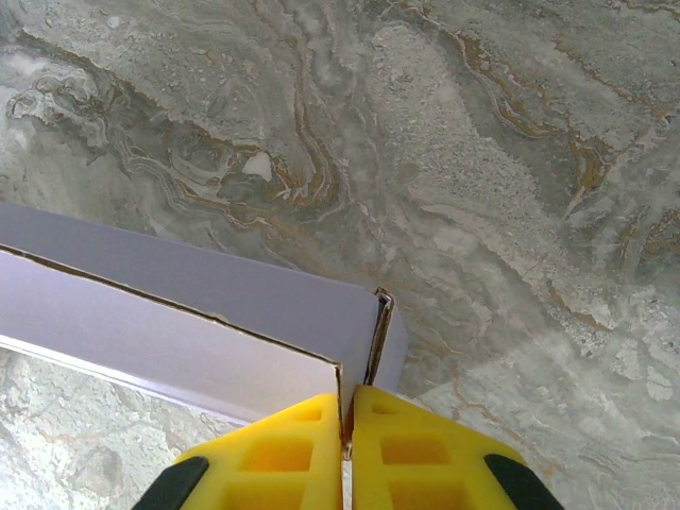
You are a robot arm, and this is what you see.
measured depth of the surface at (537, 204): 23.4 cm
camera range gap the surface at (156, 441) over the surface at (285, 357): 16.3 cm
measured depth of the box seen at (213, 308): 9.9 cm
